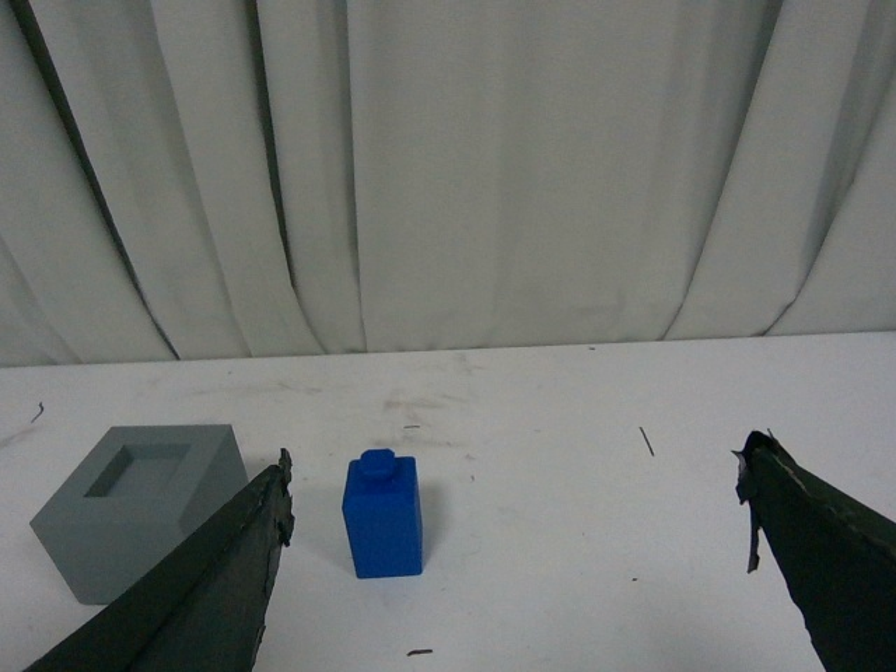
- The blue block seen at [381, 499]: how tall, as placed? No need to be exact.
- Approximately 88 millimetres.
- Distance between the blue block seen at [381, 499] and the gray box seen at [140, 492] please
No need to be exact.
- Approximately 162 millimetres.
